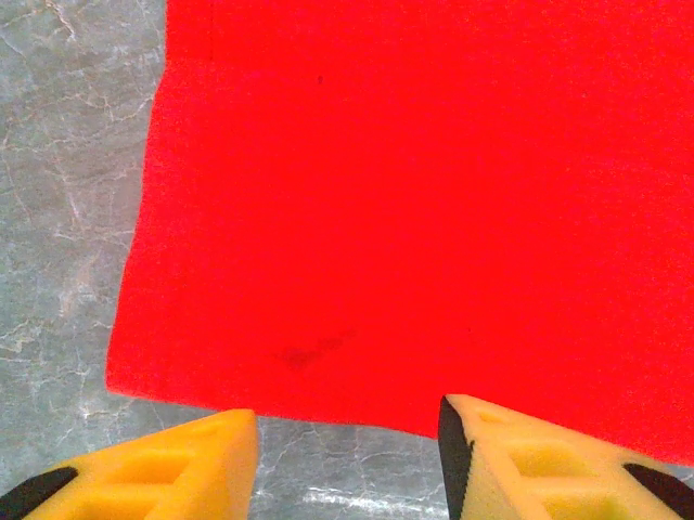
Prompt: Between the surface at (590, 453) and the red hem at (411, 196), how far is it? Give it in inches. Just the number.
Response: 4.0

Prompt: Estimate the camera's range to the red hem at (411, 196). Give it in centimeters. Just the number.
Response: 15.0

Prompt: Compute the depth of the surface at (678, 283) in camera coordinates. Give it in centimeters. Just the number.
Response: 14.5

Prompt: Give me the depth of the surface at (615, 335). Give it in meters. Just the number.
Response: 0.146

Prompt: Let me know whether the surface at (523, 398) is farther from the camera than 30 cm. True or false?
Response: False

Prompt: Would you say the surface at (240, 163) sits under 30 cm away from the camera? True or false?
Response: True

